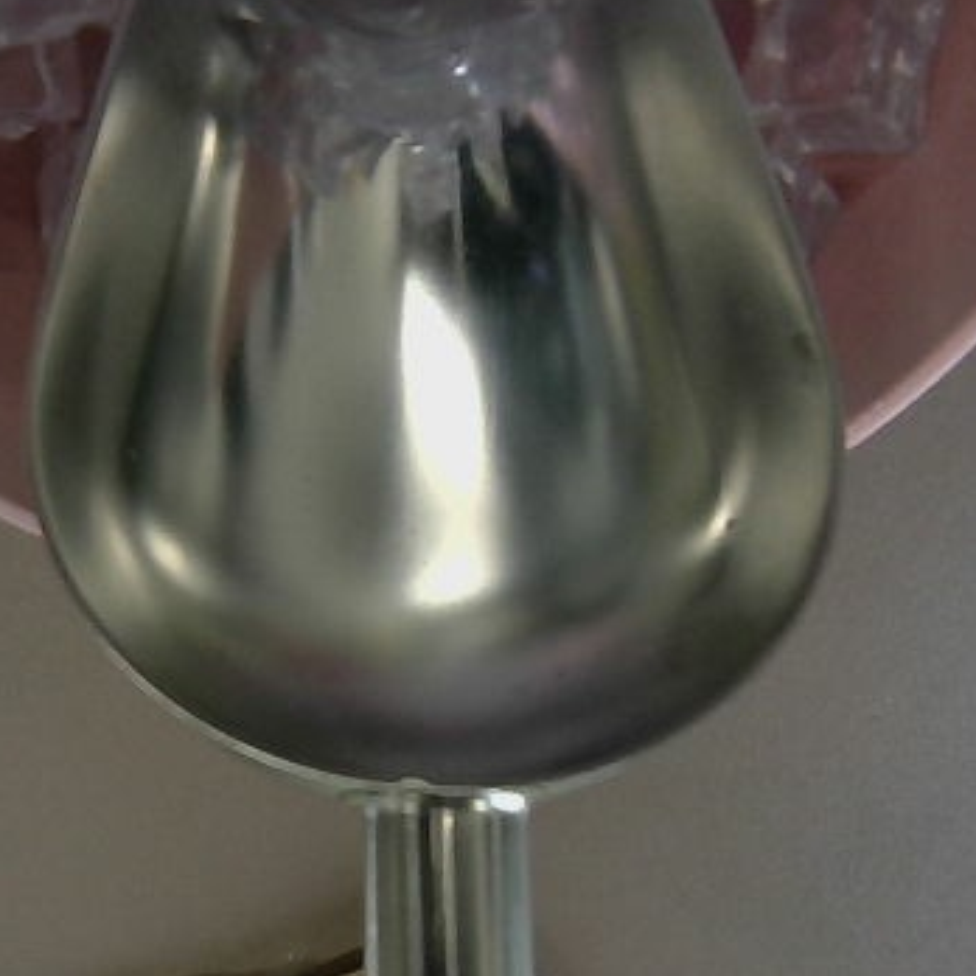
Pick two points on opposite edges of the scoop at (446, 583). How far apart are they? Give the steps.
Physical span ~ 8.4 cm
Edges: (71, 583), (806, 583)
Span in the image = 806 - 71 = 735 px
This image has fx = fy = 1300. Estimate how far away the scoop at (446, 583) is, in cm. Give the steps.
Distance from the camera = focal length * physical span / span in the image = 1300 * 8.4 / 735 = 14.9 cm
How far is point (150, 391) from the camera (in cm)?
14.2
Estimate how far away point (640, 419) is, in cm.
14.2
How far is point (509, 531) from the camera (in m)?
0.14
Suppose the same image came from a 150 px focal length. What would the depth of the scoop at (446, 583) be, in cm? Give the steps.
Distance from the camera = focal length * physical span / span in the image = 150 * 8.4 / 735 = 1.7 cm
